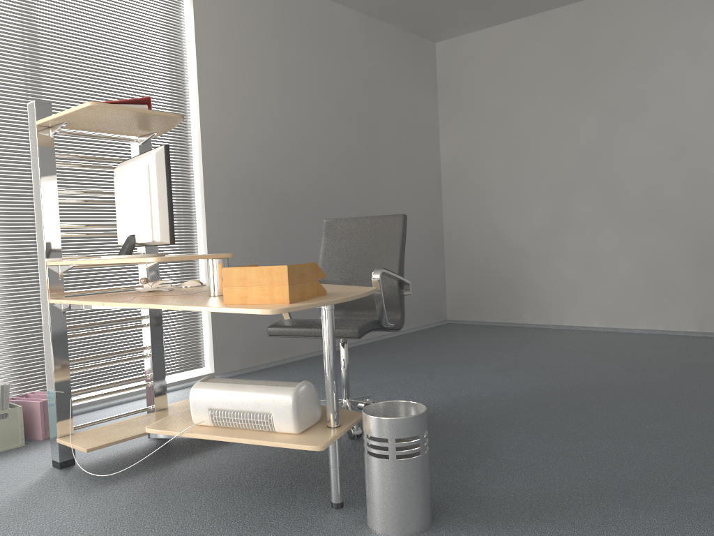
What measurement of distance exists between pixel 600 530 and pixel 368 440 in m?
0.75

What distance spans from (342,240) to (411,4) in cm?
310

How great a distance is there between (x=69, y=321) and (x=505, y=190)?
4216 mm

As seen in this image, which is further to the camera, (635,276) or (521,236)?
(521,236)

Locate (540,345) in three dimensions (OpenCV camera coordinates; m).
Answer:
(1.50, 0.63, 5.06)

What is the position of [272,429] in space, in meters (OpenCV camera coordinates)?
(-0.29, 0.54, 2.08)

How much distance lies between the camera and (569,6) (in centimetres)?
566

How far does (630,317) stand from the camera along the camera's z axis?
216 inches

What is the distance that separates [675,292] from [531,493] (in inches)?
148

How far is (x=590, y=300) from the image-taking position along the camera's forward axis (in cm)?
571

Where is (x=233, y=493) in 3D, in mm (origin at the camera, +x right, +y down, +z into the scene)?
(-459, 836, 2292)

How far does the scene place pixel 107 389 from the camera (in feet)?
12.7

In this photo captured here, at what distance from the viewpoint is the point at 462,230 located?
6515 mm

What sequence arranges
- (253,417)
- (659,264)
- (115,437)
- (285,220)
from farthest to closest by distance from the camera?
1. (659,264)
2. (285,220)
3. (115,437)
4. (253,417)

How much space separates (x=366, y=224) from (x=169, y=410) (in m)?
1.37

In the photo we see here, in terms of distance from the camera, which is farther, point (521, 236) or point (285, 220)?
point (521, 236)

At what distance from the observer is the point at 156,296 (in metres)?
2.43

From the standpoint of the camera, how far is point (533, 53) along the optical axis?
5.91 meters

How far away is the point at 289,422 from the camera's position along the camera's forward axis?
2033 mm

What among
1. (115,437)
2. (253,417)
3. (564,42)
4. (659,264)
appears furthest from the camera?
(564,42)

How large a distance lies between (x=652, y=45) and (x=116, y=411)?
503 centimetres

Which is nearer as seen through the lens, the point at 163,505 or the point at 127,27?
the point at 163,505

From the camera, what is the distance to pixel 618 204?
5499 millimetres
